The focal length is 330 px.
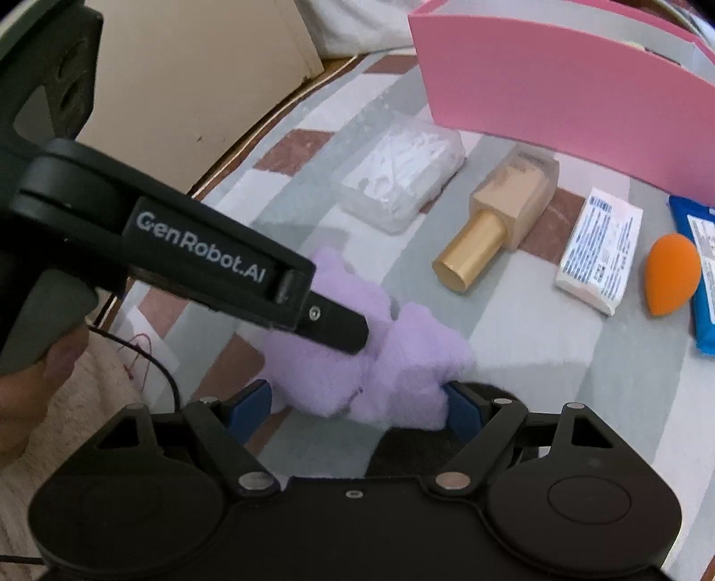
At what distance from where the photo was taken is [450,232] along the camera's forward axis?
8.50 inches

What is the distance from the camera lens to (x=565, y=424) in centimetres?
7.2

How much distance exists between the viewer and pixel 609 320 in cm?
15.7

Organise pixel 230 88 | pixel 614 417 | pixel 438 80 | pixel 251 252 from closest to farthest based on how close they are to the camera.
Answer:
1. pixel 251 252
2. pixel 614 417
3. pixel 438 80
4. pixel 230 88

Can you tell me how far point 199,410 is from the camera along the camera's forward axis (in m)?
0.085

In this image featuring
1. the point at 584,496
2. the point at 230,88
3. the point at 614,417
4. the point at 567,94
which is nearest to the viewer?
the point at 584,496

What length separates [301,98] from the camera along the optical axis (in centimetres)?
37.6

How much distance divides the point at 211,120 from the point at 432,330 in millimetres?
348

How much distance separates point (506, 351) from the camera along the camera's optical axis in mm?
172

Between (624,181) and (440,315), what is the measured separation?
0.658 ft

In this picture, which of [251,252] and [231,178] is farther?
[231,178]

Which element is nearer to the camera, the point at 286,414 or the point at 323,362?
the point at 323,362

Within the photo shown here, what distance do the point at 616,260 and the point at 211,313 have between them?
290 millimetres

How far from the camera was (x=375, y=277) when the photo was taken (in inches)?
8.60

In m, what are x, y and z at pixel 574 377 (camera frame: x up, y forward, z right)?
(-0.038, 0.153, 0.122)

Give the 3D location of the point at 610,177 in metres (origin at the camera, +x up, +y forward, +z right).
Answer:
(0.107, 0.195, 0.208)

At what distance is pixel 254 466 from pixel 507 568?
0.052 metres

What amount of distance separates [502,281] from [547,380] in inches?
2.61

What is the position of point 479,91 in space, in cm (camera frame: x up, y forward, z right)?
(17.5, 21.2, 10.0)

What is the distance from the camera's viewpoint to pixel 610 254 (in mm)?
153

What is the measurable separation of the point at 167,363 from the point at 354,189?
0.203 meters

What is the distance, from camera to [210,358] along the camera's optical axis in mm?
230

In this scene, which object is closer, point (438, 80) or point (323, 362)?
point (323, 362)
